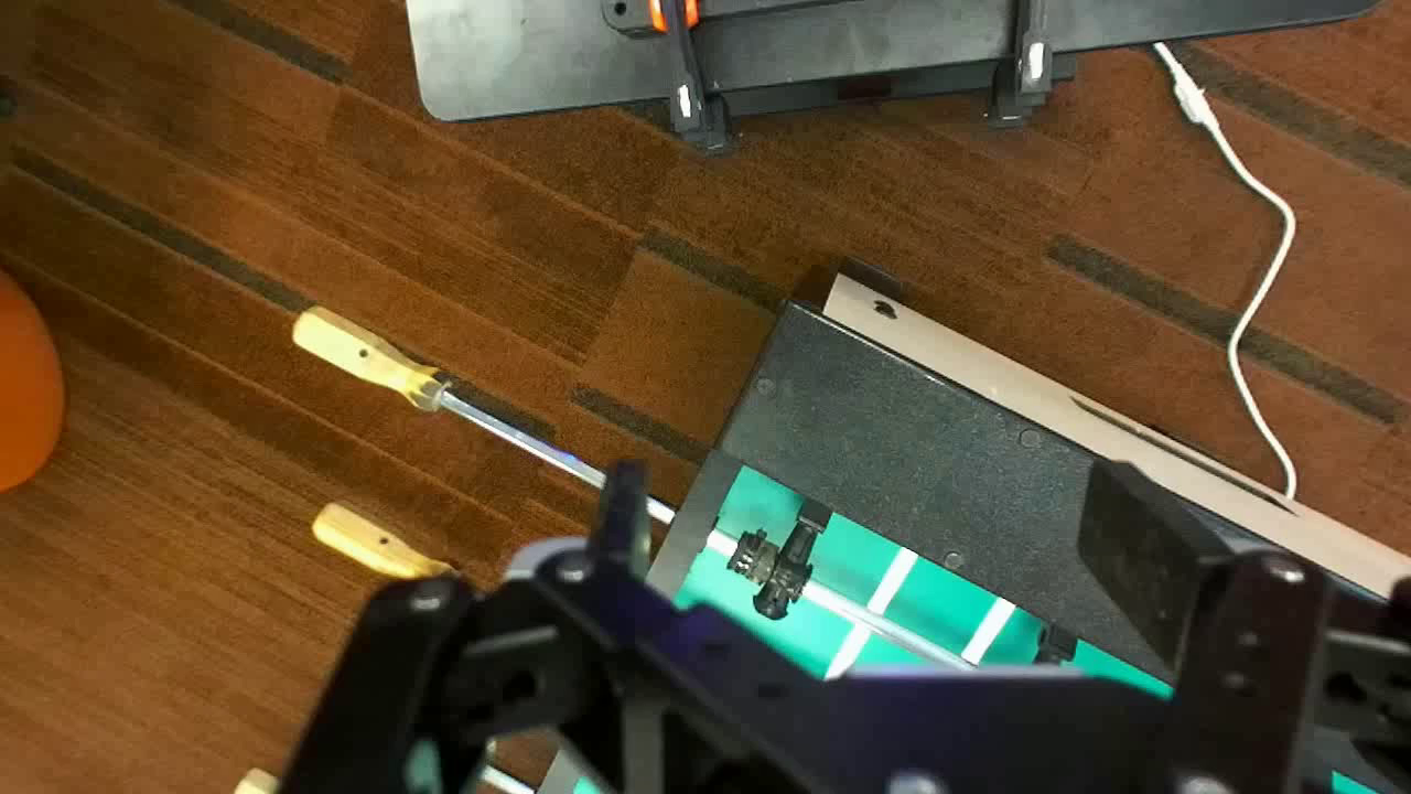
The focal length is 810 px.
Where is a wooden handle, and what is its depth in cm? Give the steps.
Pixel: (331, 338)
Opposite edges: (297, 320), (441, 394)
Apparent size = sqrt((441 - 297)^2 + (394 - 320)^2) = 162 px
Physical size ≈ 13.2 cm
Depth = focal length * physical size / apparent size = 810 * 13.2 / 162 = 66.0 cm
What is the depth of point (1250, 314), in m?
1.342
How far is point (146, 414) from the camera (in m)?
1.892
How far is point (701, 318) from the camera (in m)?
1.531
